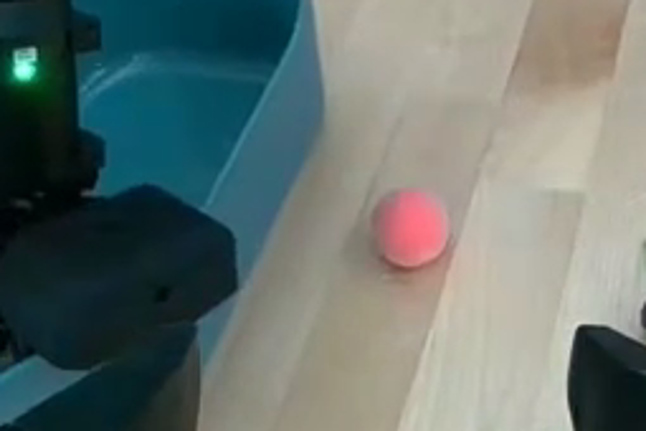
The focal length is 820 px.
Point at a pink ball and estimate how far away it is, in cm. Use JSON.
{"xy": [409, 216], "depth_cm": 34.1}
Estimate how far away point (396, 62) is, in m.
0.43
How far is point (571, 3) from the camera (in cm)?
42.2
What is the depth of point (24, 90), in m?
0.24
